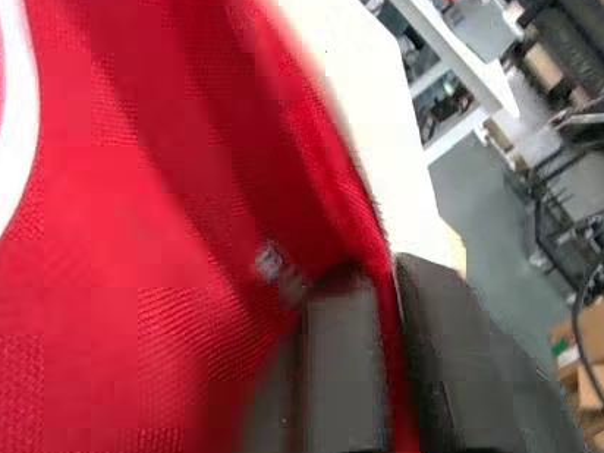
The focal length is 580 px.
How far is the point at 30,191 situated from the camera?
0.292ft

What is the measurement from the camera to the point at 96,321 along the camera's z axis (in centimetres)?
8.5

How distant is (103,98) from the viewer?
10.6 cm

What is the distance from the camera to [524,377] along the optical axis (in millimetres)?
64

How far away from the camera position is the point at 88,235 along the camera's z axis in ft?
0.300

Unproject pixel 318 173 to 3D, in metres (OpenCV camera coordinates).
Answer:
(0.003, -0.008, 0.091)

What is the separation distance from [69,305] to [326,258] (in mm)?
39

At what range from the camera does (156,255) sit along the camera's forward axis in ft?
0.319

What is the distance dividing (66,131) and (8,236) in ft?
0.078

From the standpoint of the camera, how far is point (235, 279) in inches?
3.99

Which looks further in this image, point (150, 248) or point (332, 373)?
point (150, 248)

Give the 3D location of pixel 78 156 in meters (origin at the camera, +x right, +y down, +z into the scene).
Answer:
(-0.038, -0.012, 0.098)

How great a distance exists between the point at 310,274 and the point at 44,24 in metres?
0.068

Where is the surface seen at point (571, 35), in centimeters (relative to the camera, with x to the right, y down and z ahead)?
(10.1, -7.1, 20.9)

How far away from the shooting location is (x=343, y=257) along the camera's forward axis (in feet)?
0.293

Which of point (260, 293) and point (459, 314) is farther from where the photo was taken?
point (260, 293)

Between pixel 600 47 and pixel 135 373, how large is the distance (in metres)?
0.195

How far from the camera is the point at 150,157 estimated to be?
0.348 feet

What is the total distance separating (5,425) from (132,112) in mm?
58

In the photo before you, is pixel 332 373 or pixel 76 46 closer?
pixel 332 373
